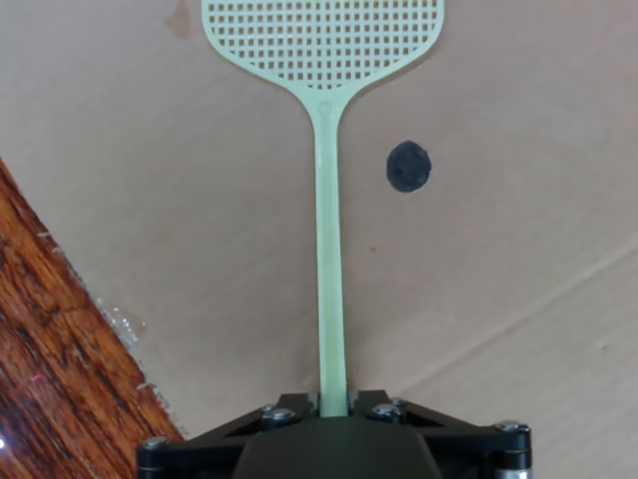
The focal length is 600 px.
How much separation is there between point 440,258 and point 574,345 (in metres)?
0.073

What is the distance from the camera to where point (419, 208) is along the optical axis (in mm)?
273

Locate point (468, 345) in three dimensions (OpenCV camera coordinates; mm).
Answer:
(69, 49, 274)

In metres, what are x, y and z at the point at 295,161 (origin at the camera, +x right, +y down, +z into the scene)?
(-0.011, -0.035, 0.274)

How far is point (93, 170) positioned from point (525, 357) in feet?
0.707

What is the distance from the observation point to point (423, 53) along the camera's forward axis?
0.886 ft

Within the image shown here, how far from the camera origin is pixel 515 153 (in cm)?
27.1

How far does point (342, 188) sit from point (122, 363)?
0.131m

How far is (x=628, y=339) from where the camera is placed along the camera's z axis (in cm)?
27.1

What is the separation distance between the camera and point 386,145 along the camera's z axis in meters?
0.273

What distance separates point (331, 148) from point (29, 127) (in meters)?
0.137

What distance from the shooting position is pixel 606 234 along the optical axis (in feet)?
0.889

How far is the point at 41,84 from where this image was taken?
10.95 inches

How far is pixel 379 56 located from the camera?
0.268m

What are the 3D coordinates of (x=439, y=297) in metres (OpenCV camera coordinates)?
(0.055, 0.027, 0.274)

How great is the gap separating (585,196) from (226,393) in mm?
188

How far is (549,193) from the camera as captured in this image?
0.271 metres

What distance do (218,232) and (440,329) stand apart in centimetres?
11.2
